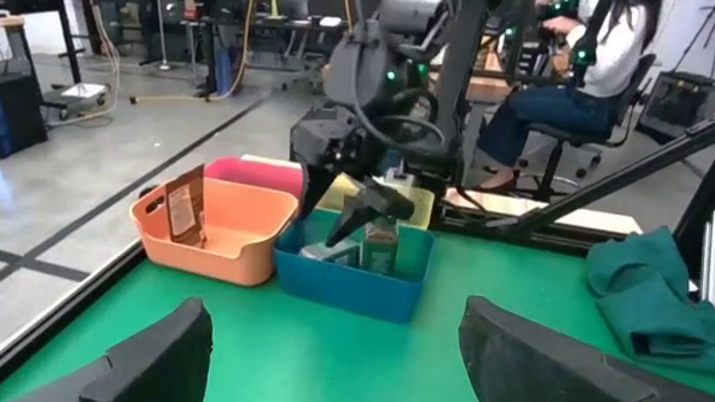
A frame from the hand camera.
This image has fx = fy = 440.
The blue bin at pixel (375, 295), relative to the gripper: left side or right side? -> Right, as far as I can tell.
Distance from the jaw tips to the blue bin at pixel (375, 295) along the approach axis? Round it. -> Estimated 38 centimeters.
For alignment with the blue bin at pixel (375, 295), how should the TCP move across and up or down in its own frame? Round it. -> Shift 9 centimeters right and 18 centimeters down.
